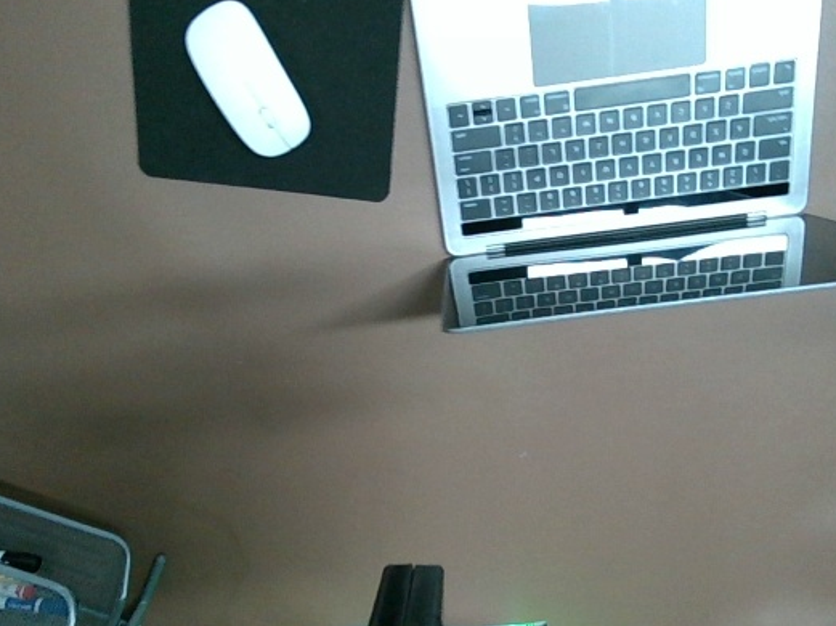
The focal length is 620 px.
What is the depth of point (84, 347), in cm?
56.0
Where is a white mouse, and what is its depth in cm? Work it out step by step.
Position in the image: (247, 100)
Edge pixels: (212, 100), (280, 61)
Size in pixels = sqrt((280 - 212)^2 + (100 - 61)^2) = 78 px
Physical size ≈ 5.9 cm
Distance = focal length * physical size / size in pixels = 620 * 5.9 / 78 = 46.9 cm
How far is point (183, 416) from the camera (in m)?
0.584
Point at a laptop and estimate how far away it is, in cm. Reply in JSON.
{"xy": [626, 121], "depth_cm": 48.9}
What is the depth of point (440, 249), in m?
0.530
